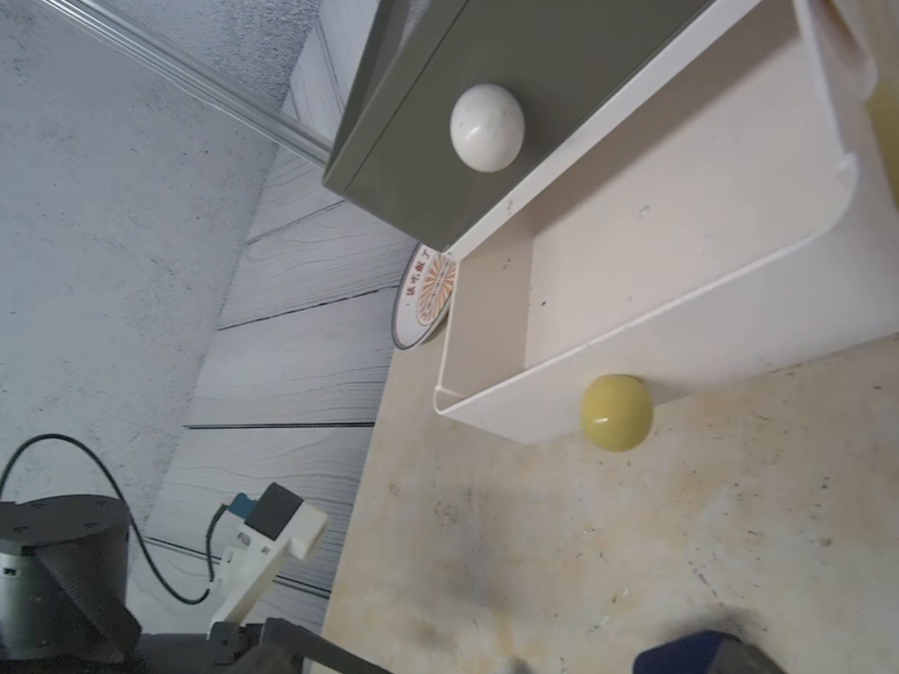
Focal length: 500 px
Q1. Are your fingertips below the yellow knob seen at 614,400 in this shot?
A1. Yep.

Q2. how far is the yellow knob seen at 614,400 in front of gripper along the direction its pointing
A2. Looks like 10.0 centimetres.

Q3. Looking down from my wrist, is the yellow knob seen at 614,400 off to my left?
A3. Nope

